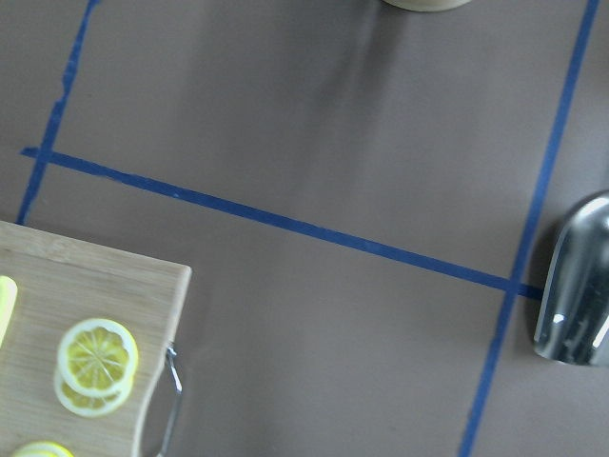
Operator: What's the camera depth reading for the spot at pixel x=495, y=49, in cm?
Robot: Approximately 37.0 cm
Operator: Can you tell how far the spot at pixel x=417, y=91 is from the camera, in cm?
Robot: Approximately 36.7 cm
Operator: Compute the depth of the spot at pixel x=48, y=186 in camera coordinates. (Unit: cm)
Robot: Approximately 35.8 cm
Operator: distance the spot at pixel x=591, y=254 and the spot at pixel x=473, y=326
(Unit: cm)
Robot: Approximately 10.5 cm
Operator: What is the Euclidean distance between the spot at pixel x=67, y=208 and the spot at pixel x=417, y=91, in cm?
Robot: Approximately 30.3 cm
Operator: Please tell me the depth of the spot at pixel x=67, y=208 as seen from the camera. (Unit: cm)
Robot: Approximately 35.8 cm
